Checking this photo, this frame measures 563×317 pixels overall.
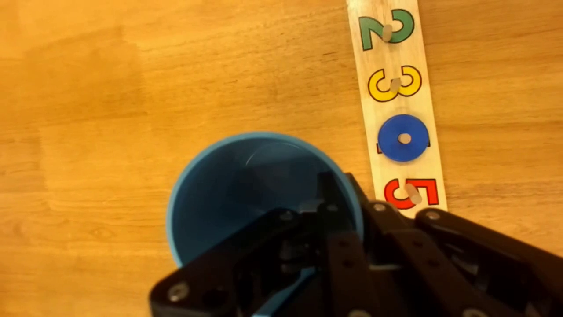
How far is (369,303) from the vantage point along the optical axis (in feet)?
0.234

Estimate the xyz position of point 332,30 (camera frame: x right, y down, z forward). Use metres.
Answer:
(0.045, -0.116, 0.287)

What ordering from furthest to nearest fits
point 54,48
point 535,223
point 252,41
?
point 54,48 → point 252,41 → point 535,223

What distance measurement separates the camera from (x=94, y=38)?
1.162ft

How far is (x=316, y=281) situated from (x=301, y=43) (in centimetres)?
24.7

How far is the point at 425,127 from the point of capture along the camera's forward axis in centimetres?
25.2

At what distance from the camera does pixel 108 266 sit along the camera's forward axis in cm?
37.0

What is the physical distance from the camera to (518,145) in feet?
0.833

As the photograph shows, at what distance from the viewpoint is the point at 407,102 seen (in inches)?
10.37

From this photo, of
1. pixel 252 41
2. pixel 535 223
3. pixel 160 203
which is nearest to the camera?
pixel 535 223

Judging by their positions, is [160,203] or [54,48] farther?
[54,48]

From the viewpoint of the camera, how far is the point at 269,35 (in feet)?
0.988

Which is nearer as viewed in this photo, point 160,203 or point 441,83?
point 441,83

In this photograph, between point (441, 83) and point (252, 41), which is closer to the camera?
point (441, 83)

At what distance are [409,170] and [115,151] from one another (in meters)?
0.303

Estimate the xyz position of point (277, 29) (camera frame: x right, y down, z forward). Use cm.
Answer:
(-0.4, -12.1, 29.9)

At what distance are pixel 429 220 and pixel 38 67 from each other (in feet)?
1.465

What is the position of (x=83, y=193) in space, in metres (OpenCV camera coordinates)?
(-0.229, 0.038, 0.373)

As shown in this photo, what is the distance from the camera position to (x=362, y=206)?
0.133 meters

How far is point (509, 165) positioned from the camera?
256 millimetres

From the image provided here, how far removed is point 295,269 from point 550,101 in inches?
9.88

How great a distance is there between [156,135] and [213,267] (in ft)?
0.913

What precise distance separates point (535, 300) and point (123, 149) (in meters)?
0.362
